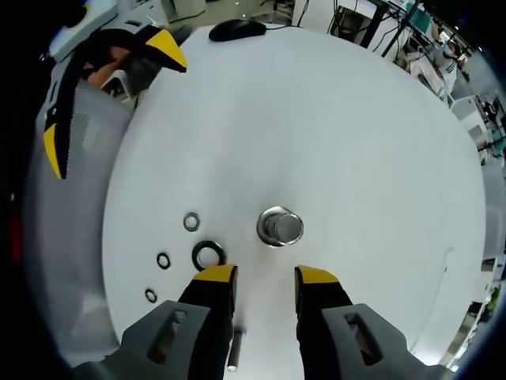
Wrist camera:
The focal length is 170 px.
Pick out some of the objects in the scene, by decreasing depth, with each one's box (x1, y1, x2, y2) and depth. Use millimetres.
1. black rubber ring: [191, 241, 226, 272], 148 mm
2. silver metal washer: [257, 206, 304, 248], 89 mm
3. metal bolt: [266, 214, 303, 244], 89 mm

